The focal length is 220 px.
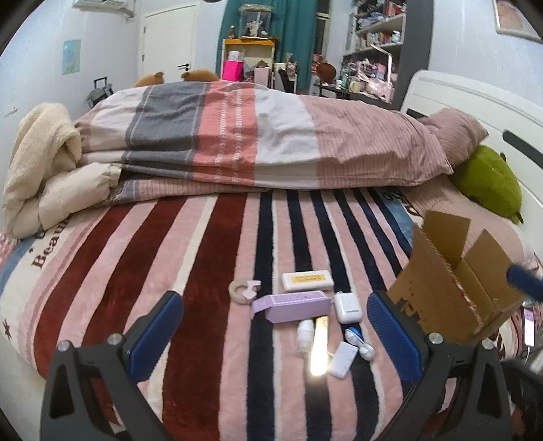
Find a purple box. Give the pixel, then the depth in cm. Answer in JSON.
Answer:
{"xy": [292, 306], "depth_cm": 27.6}

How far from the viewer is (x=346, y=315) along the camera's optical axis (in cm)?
28.9

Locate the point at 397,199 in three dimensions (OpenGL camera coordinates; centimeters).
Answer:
(41.1, 7.4, -62.6)

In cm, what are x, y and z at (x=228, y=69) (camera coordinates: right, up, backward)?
(-49.9, 174.1, -203.7)

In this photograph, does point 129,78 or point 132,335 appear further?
point 129,78

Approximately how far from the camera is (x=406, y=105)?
114.4cm

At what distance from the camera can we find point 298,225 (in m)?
0.477

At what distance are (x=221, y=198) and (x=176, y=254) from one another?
207 millimetres

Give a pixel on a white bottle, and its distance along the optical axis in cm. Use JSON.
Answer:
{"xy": [305, 335], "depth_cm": 25.8}

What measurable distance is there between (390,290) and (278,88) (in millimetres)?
1920

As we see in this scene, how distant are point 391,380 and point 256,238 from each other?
349mm

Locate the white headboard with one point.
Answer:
[489, 109]

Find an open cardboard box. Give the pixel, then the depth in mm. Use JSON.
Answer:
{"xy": [450, 286], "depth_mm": 156}

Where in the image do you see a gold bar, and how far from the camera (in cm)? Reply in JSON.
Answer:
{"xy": [319, 345], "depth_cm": 24.8}

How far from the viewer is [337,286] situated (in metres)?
0.347

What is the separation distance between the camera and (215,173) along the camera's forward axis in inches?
20.17

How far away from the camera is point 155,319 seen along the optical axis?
3.02 inches

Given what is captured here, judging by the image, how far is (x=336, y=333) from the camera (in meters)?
0.277

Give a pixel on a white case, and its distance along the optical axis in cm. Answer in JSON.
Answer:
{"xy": [347, 306], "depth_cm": 29.9}

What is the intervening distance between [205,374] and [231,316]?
0.307ft

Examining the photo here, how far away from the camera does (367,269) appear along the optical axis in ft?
1.256

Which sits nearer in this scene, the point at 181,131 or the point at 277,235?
the point at 277,235
